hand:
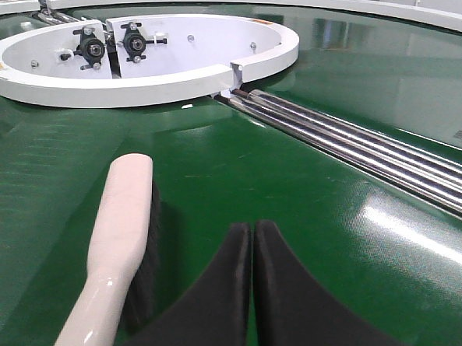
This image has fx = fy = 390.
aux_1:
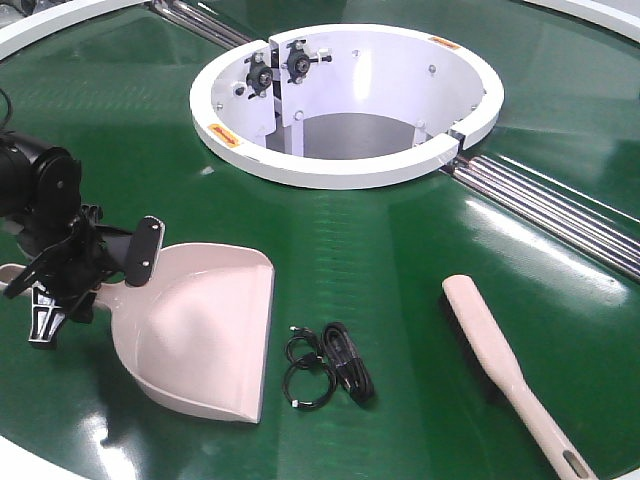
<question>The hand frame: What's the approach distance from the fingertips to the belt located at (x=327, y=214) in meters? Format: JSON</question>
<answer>{"value_m": 0.222}</answer>
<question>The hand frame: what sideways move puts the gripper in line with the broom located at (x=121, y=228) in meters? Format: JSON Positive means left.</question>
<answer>{"left_m": 0.087}</answer>
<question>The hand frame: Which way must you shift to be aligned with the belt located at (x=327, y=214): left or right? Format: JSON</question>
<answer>{"value": "right"}</answer>
